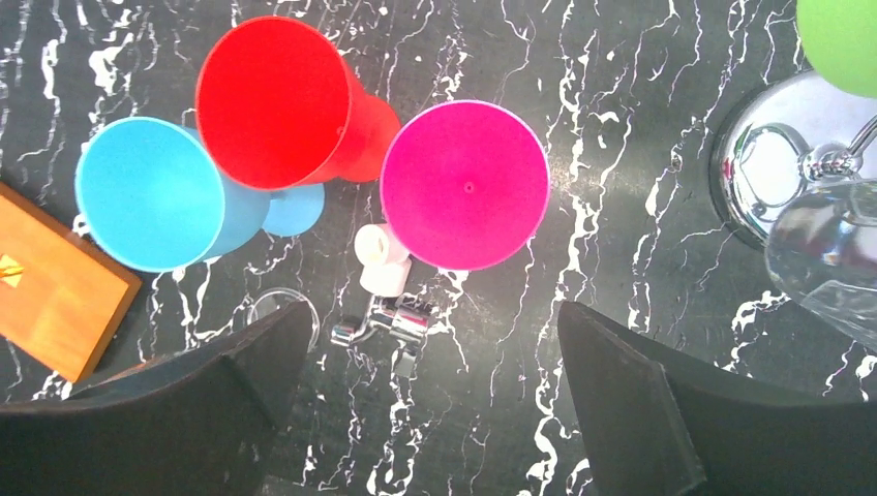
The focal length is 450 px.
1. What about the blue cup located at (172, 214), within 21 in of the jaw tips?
yes
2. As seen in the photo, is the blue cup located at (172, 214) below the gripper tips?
no
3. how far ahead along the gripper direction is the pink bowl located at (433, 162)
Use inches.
4.6 in
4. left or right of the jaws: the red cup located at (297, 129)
left
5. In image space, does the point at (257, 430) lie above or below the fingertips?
below
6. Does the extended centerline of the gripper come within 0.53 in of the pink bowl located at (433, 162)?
no
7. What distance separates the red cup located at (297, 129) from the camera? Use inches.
11.6 in
